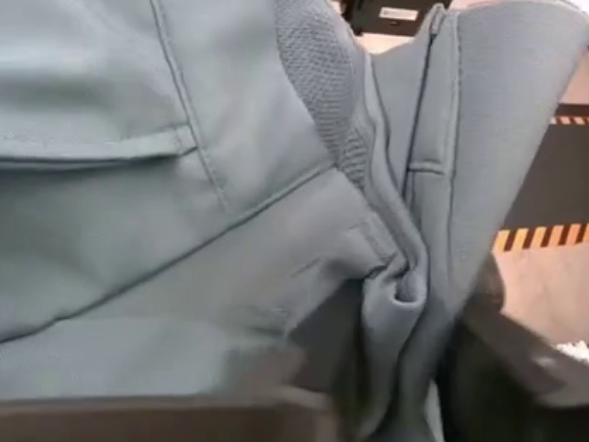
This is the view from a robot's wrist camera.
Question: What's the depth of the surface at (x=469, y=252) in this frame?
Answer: That's 8.1 cm.

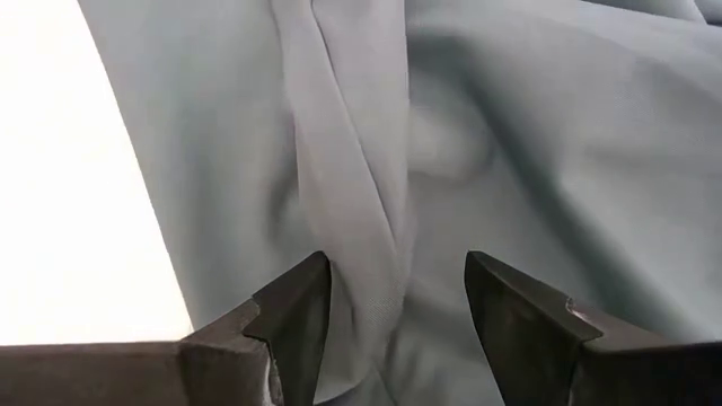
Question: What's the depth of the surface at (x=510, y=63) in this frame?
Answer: That's 13.5 cm.

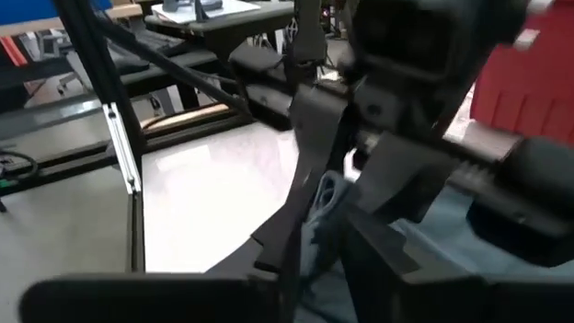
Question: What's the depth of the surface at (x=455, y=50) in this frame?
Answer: That's 12.4 cm.

